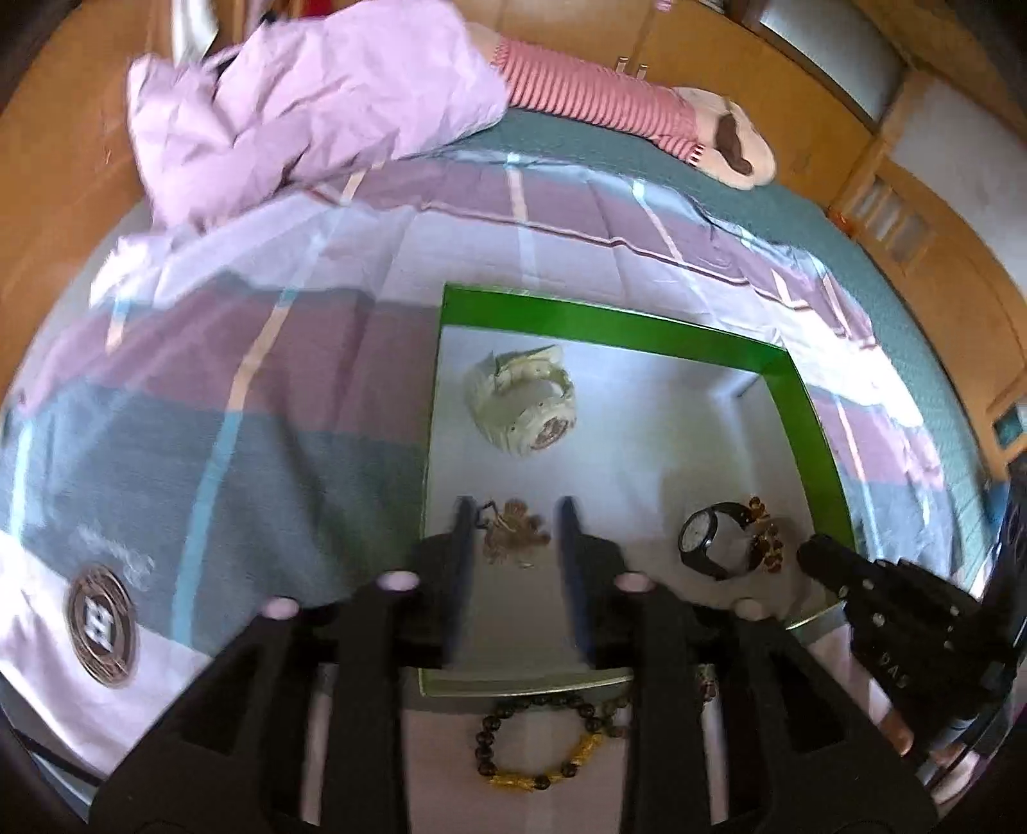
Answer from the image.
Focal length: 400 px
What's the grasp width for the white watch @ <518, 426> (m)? 0.064m
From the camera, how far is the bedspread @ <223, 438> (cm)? 20.5cm
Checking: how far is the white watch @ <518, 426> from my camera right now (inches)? 8.8in
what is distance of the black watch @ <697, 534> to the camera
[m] 0.219m
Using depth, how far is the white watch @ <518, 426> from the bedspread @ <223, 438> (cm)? 19.2cm
